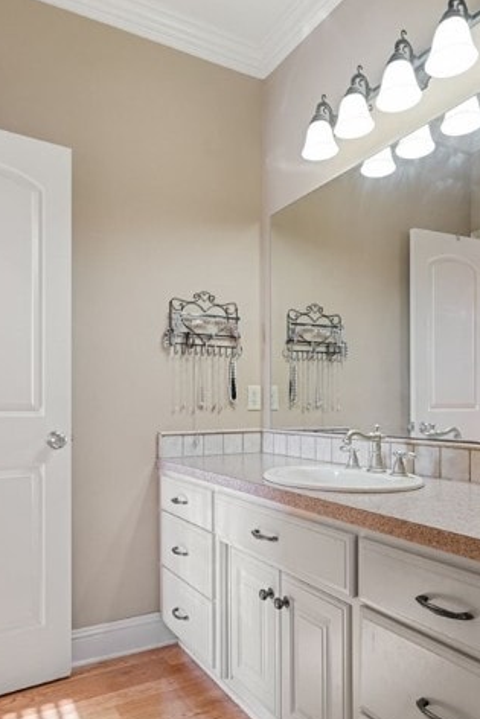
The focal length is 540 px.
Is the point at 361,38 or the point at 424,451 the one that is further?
the point at 361,38

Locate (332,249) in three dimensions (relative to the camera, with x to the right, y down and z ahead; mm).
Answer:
(394, -460, 2352)

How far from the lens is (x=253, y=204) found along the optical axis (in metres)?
2.71

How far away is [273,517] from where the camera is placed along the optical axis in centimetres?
154

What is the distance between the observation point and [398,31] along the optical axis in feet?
6.51

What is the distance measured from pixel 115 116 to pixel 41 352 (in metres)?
1.10

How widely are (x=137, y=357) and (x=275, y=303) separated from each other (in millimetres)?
706

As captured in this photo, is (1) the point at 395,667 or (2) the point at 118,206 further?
(2) the point at 118,206

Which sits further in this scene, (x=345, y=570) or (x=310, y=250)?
(x=310, y=250)

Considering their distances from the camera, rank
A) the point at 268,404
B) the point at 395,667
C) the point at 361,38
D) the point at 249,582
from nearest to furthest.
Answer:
the point at 395,667 → the point at 249,582 → the point at 361,38 → the point at 268,404

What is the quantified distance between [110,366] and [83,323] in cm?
21

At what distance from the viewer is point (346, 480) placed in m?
1.80

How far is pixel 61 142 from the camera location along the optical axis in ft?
7.45

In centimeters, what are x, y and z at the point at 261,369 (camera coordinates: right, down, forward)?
(10, 6, 262)

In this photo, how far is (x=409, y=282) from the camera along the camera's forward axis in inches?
78.2

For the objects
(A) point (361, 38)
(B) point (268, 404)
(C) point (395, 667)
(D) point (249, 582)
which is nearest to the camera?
(C) point (395, 667)

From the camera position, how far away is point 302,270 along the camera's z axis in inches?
98.2

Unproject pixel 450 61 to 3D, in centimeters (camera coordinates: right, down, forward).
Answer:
(61, -86, 169)

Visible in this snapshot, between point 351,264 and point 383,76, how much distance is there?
656 mm

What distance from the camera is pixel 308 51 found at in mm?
2450

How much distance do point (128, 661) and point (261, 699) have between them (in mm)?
787

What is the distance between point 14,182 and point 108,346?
704mm

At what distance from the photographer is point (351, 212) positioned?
2.25m
